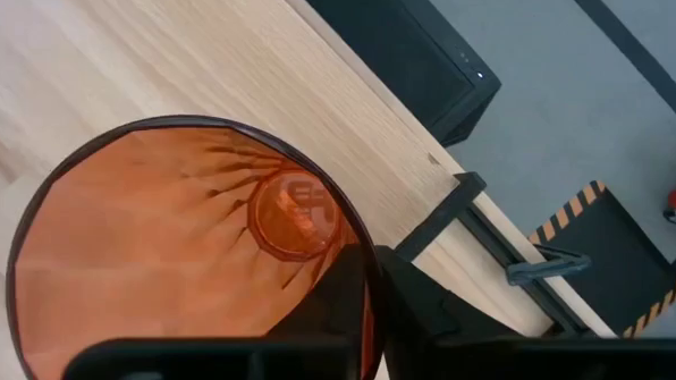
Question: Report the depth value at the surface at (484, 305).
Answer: 40.9cm.

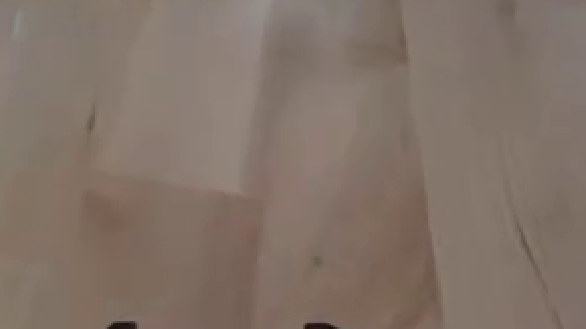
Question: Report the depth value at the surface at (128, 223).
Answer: 16.5cm.

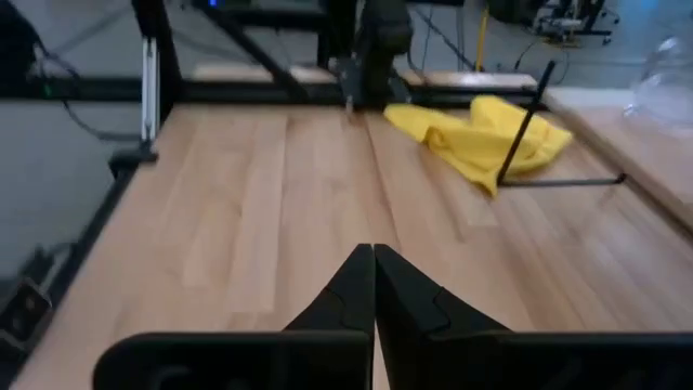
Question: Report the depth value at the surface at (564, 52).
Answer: 322.9cm.

